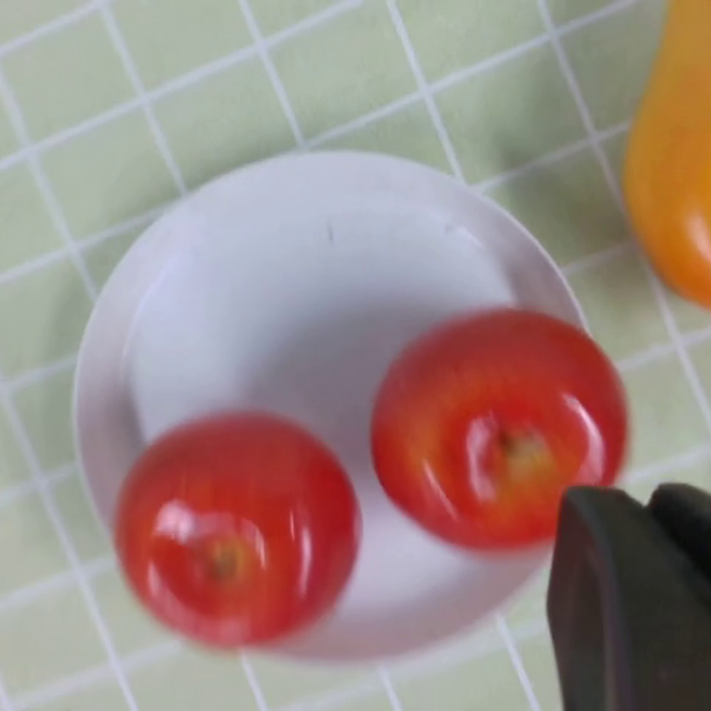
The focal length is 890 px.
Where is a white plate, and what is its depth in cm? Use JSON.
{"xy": [296, 282], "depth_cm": 33.8}
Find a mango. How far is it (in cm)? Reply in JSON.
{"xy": [704, 163], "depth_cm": 26.7}
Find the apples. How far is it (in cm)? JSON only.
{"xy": [237, 525], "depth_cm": 26.9}
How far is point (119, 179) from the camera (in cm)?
34.8
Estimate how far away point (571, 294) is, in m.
0.310
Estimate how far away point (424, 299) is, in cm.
33.1
